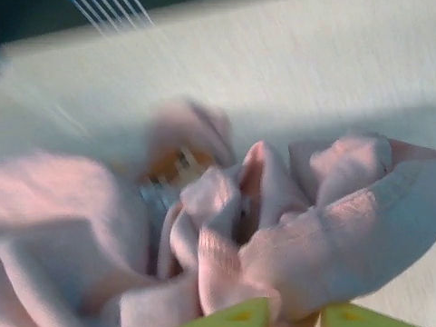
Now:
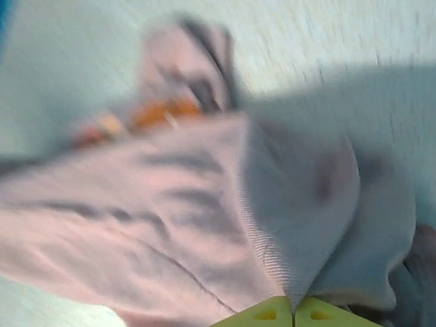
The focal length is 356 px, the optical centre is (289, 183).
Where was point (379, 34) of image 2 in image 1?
[295, 115]
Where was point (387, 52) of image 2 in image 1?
[301, 125]
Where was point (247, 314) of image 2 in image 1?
on the gripper
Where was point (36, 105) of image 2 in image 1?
out of view
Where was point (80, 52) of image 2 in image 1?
[42, 142]
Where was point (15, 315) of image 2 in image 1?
out of view
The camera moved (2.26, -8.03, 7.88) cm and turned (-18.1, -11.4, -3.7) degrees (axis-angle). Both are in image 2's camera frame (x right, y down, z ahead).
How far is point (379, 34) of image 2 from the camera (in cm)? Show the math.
Same point in image 1: (295, 115)
Lens distortion: small
With the camera's turn undone = (295, 115) rotated by (18.1, 11.4, 3.7) degrees = (382, -15)
Shift in y = -15 - 34 = -49 px
Pixels from centre = -15 - 183 = -198 px
Depth = (focal length × move down - pixels from centre × move ahead) / shift = (356 × (-8.03) - (-198) × 7.88) / (-49) = (-2858.68 - (-1560.24)) / (-49) = -1298.44 / (-49) = 26.5 cm
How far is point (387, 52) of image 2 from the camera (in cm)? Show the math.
Same point in image 1: (301, 125)
Lens distortion: small
With the camera's turn undone = (301, 125) rotated by (18.1, 11.4, 3.7) degrees = (388, -2)
Shift in y = -2 - 52 = -54 px
Pixels from centre = -2 - 183 = -185 px
Depth = (focal length × move down - pixels from centre × move ahead) / shift = (356 × (-8.03) - (-185) × 7.88) / (-54) = (-2858.68 - (-1457.8)) / (-54) = -1400.88 / (-54) = 25.9 cm
